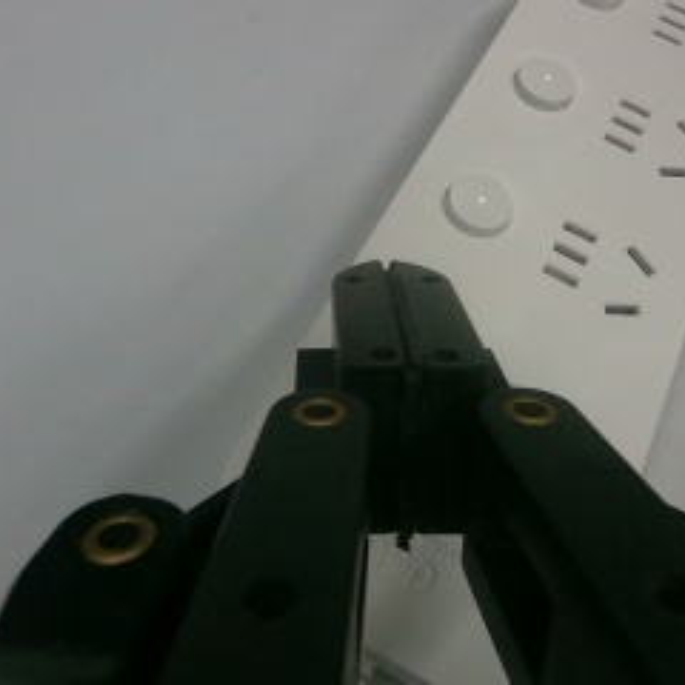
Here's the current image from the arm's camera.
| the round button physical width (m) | 0.014 |
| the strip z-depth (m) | 0.136 |
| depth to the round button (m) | 0.133 |
